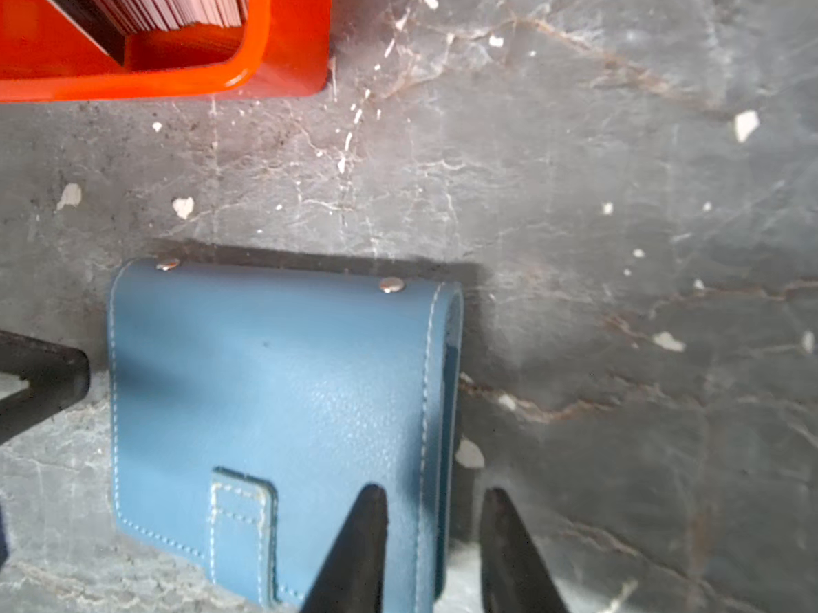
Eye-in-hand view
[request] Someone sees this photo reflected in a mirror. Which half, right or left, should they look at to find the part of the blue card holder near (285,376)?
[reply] right
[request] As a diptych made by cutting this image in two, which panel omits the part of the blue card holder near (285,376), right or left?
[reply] right
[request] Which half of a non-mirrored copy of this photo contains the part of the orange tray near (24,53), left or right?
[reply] left
